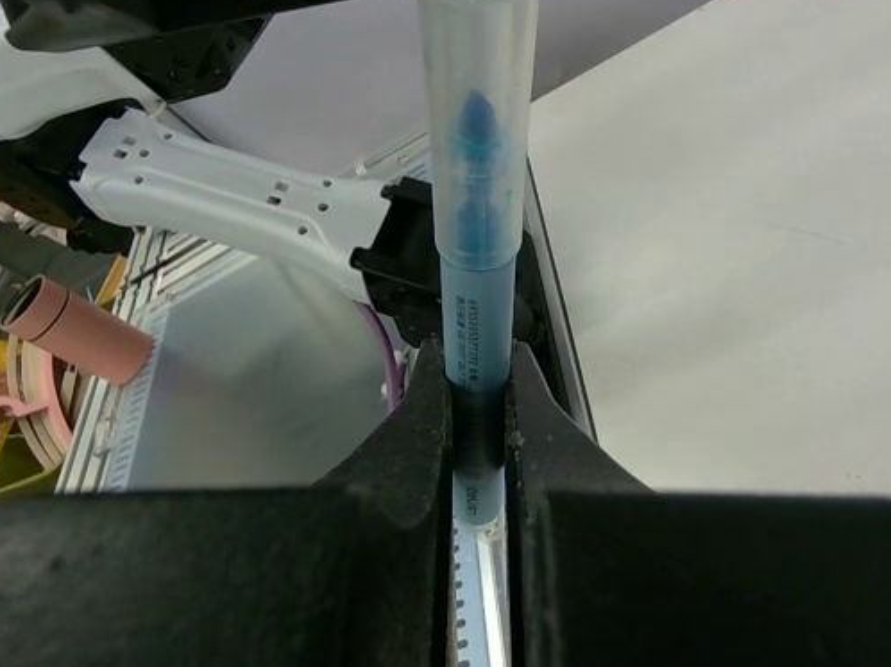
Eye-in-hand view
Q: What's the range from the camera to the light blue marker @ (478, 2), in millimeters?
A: It's roughly 75 millimeters from the lens.
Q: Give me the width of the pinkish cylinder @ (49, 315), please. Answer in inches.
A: The pinkish cylinder @ (49, 315): about 2.5 inches.
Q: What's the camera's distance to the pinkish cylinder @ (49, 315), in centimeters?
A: About 69.5 centimeters from the camera.
